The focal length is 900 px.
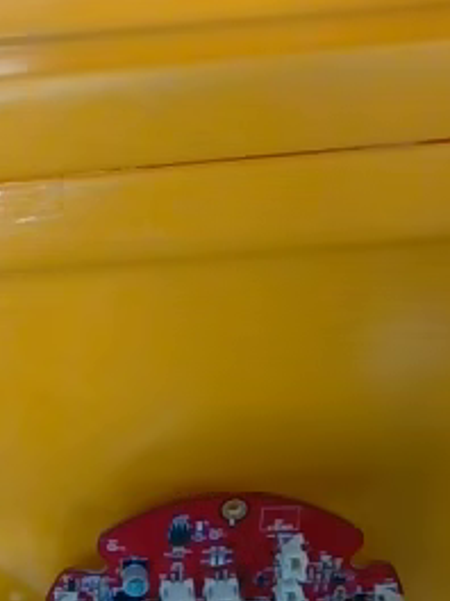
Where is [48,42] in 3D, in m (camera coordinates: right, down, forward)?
(-0.038, -0.056, 0.192)

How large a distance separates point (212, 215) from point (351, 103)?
0.090 ft

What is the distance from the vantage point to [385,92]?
14.4cm

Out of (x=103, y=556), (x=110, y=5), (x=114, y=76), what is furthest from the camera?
(x=103, y=556)

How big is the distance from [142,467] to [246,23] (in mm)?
110

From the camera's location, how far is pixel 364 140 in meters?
0.146

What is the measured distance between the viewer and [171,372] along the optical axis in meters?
0.220

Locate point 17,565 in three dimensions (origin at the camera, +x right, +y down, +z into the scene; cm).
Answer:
(-5.5, 7.0, 23.0)

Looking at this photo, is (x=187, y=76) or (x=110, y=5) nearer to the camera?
(x=187, y=76)

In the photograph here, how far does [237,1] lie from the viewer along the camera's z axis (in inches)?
7.77

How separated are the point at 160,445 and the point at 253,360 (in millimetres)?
32

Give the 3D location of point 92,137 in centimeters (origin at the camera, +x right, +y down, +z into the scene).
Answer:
(-2.1, -2.5, 13.9)

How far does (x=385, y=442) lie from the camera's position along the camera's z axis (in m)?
0.234

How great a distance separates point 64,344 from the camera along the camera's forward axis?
8.43 inches

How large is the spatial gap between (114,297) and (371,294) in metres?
0.062

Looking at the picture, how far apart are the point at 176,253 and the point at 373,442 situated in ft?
0.354

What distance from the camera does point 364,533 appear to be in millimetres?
242

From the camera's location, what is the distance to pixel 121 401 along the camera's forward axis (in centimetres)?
22.0

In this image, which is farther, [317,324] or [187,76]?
[317,324]

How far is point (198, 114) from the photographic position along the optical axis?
0.461 feet

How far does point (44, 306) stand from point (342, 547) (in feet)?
0.317

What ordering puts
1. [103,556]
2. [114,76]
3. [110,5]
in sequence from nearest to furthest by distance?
1. [114,76]
2. [110,5]
3. [103,556]
